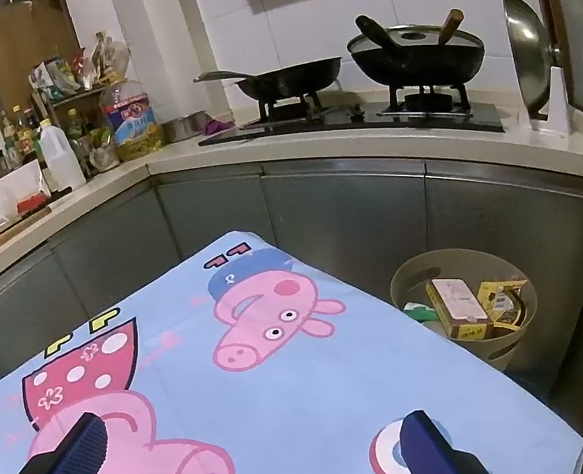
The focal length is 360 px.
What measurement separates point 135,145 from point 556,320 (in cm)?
132.3

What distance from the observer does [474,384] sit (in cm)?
29.2

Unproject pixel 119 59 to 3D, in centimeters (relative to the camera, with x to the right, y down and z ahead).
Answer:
(-63.5, -73.4, 118.6)

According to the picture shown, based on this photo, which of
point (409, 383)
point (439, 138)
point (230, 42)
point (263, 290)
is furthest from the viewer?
point (230, 42)

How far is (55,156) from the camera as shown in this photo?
95.0cm

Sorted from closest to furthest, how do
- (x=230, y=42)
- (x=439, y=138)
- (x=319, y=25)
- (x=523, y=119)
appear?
(x=439, y=138)
(x=523, y=119)
(x=319, y=25)
(x=230, y=42)

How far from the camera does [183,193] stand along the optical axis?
0.996m

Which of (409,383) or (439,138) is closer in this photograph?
(409,383)

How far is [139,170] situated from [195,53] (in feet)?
1.967

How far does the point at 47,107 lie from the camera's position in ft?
3.467

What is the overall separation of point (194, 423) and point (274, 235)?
63.4 cm

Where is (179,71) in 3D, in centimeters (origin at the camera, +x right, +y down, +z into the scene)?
(-42.3, -69.3, 131.5)

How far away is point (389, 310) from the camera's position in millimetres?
400

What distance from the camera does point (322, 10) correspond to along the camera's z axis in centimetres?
106.5

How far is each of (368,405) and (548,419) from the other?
184 mm

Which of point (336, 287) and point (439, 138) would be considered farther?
point (439, 138)

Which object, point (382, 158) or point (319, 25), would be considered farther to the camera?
point (319, 25)

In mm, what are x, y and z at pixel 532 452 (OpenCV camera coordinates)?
(217, 167, 219)

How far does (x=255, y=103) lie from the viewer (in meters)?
1.368

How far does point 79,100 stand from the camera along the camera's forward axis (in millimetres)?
1150

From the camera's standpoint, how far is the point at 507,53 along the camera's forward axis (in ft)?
2.821

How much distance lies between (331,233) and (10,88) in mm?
1395
